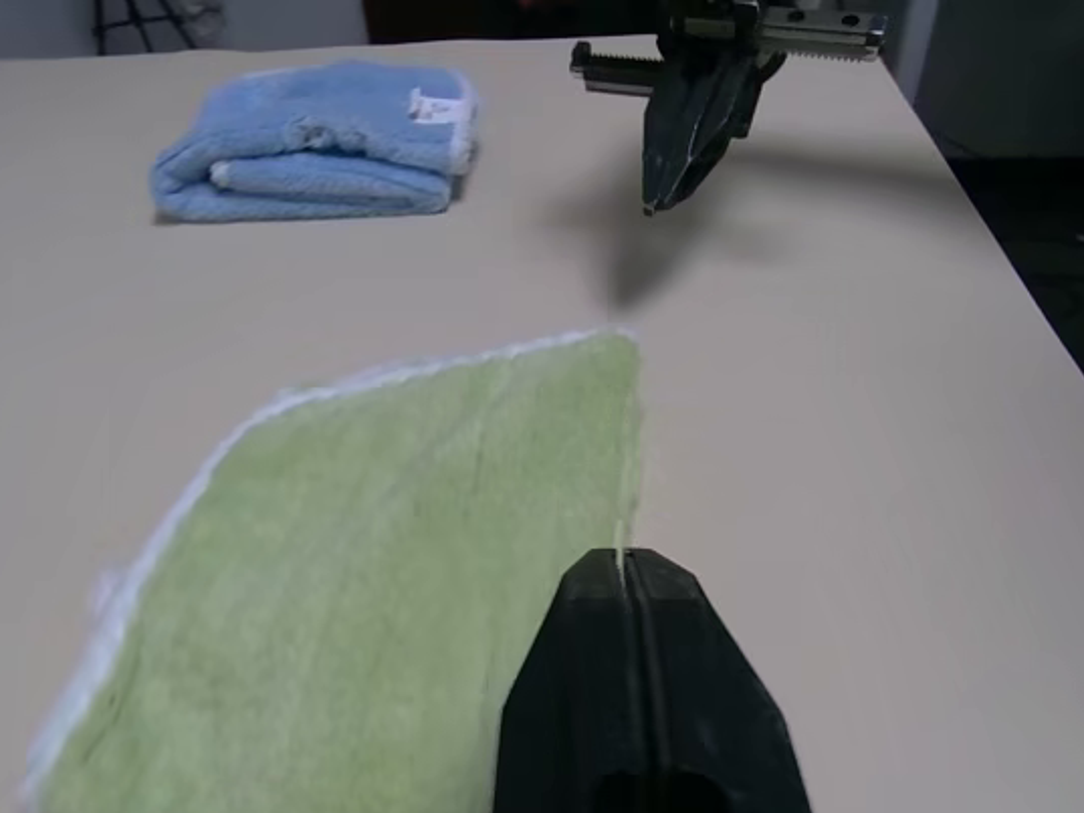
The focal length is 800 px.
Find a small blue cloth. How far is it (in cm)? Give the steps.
Position in the image: (344, 140)
Opposite edges: (174, 146), (473, 134)
Size in the image = √((473 − 174)² + (146 − 134)²) = 299 px
Physical size ≈ 16.1 cm
Depth = focal length × physical size ÷ size in the image = 800 × 16.1 ÷ 299 = 43.1 cm
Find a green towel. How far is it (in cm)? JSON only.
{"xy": [271, 735], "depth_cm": 19.3}
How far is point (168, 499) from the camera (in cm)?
27.1
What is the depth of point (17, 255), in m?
0.422
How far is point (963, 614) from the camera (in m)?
0.219
